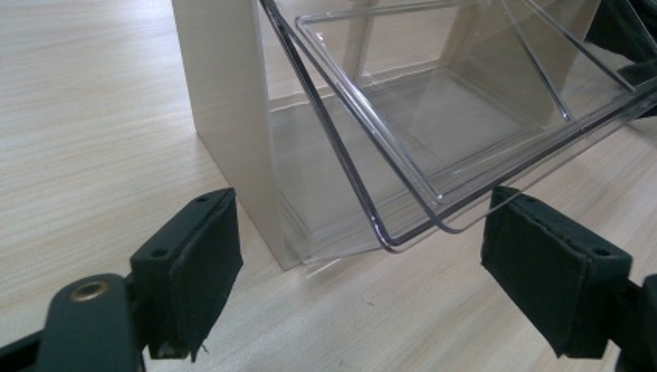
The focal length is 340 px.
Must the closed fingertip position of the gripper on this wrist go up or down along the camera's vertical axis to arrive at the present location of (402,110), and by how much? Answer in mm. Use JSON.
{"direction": "up", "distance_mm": 69}

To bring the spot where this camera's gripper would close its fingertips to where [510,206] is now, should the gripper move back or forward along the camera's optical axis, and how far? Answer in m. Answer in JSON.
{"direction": "back", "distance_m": 0.029}

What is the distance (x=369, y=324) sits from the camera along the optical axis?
0.16 metres

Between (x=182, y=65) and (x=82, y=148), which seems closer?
(x=82, y=148)

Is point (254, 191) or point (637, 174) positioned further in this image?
point (637, 174)

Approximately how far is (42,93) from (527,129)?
1.237 feet

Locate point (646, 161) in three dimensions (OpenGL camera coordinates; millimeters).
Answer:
(272, 21, -286)

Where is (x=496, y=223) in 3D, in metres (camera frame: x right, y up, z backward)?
(0.045, -0.010, -0.090)

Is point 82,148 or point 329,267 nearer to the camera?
point 329,267

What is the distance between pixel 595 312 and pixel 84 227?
209 mm

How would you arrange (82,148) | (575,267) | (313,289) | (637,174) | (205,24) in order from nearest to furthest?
1. (575,267)
2. (205,24)
3. (313,289)
4. (82,148)
5. (637,174)

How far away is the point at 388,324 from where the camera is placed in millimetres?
161

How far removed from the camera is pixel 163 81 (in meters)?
0.27

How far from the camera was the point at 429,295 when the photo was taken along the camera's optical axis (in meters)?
0.17

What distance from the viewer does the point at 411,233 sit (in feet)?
0.33

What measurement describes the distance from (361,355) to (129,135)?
19.7 centimetres

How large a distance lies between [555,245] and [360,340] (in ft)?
0.35

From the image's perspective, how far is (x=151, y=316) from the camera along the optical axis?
0.213 feet

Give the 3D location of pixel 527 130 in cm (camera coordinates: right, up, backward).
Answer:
(16.9, 4.7, -28.3)

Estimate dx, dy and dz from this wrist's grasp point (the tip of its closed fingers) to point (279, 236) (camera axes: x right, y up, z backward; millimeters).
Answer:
(-33, -16, -45)

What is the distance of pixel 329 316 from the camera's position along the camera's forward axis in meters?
0.16

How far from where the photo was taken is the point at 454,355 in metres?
0.15

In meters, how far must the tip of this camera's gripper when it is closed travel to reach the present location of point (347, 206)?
0.09

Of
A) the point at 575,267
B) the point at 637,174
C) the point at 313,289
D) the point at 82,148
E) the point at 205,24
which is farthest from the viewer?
the point at 637,174

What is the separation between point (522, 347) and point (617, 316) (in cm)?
11.8

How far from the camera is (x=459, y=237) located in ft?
0.66

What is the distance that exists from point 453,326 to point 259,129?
5.14 inches
